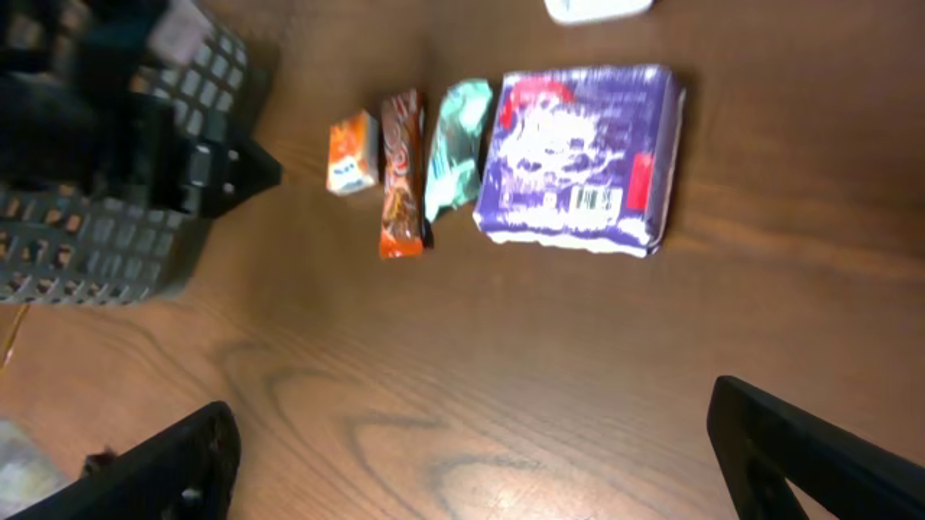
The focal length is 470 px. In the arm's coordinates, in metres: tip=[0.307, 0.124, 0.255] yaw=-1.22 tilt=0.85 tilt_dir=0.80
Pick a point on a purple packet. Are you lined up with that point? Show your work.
Purple packet: pixel (580, 166)
Going straight down, the gripper lands at: (632, 418)
Gap right in the picture ≈ -0.008 m
Gap up in the picture ≈ 0.161 m
Picture right, in the arm's axes = (cos(yaw), sin(yaw)) = (cos(-1.22), sin(-1.22)) = (0.344, -0.939)
Picture up, in the arm's axes = (-sin(yaw), cos(yaw)) = (0.939, 0.344)
Move = gap right × picture right + gap up × picture up = -0.008 × (0.344, -0.939) + 0.161 × (0.939, 0.344) = (0.148, 0.063) m
Target = tip + move = (0.307, 0.124) + (0.148, 0.063) = (0.455, 0.187) m
Length of the move = √(0.148² + 0.063²) = 0.161 m
Lined up (within 0.02 m)? 0.161 ≥ 0.02, so no
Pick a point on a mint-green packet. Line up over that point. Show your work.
Mint-green packet: pixel (454, 182)
Going straight down, the gripper lands at: (632, 418)
Gap right in the picture ≈ -0.114 m
Gap up in the picture ≈ 0.181 m
Picture right, in the arm's axes = (cos(yaw), sin(yaw)) = (cos(-1.22), sin(-1.22)) = (0.344, -0.939)
Picture up, in the arm's axes = (-sin(yaw), cos(yaw)) = (0.939, 0.344)
Move = gap right × picture right + gap up × picture up = -0.114 × (0.344, -0.939) + 0.181 × (0.939, 0.344) = (0.131, 0.169) m
Target = tip + move = (0.307, 0.124) + (0.131, 0.169) = (0.438, 0.293) m
Length of the move = √(0.131² + 0.169²) = 0.214 m
Lined up before moving (within 0.02 m)? 0.214 ≥ 0.02, so no
